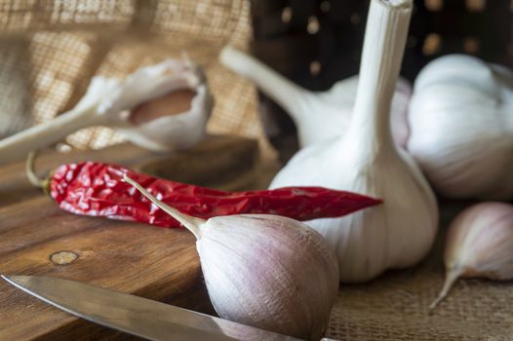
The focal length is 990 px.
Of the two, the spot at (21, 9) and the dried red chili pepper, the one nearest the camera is the dried red chili pepper.
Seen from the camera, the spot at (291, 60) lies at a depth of 39.8 cm.
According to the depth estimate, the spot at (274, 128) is 40.3 cm from the camera.
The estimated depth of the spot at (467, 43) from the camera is 40.5 cm.
